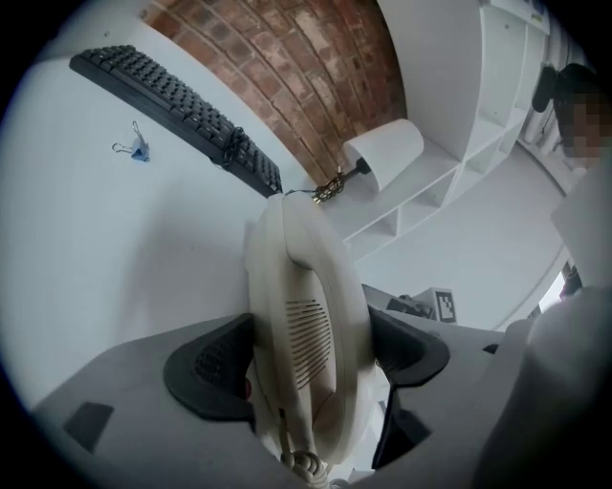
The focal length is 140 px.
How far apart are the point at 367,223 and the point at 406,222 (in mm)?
324

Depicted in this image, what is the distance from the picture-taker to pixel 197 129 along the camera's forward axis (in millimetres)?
133

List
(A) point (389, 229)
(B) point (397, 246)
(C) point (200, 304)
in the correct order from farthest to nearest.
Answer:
(B) point (397, 246) > (A) point (389, 229) > (C) point (200, 304)

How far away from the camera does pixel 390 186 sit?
14.50 inches

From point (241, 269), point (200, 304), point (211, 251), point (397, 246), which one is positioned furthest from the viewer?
point (397, 246)

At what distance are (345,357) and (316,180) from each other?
1.936 feet

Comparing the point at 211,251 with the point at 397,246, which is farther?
the point at 397,246

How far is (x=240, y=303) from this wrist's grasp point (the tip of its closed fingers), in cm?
7.4

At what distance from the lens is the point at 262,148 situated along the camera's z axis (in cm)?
29.4

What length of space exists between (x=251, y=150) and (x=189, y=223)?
0.670 feet

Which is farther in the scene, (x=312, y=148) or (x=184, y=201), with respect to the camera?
(x=312, y=148)

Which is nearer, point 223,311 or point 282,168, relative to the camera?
point 223,311

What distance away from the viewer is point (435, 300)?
16.7 centimetres

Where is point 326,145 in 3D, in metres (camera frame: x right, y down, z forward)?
(0.059, -0.343, 0.443)

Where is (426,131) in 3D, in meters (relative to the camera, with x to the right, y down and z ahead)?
(0.379, -0.370, 0.322)

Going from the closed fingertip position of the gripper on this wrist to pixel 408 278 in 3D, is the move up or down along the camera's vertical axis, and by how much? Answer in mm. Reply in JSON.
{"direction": "down", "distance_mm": 148}

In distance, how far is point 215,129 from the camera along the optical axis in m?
0.161

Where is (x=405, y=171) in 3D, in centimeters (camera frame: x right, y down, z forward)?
(28.3, -21.6, 35.5)

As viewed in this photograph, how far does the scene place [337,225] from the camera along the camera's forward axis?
423 millimetres

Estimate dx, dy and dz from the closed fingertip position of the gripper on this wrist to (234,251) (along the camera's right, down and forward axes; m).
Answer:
(-0.087, -0.046, 0.034)

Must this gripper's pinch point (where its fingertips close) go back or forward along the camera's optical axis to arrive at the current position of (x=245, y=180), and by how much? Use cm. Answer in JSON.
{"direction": "forward", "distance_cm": 10.7}

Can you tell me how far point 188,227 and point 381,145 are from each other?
36.5 cm

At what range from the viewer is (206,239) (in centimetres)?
11.9

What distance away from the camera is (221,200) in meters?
0.158

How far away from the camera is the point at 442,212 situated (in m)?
0.728

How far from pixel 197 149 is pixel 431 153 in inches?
22.70

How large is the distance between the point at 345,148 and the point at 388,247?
72.3 centimetres
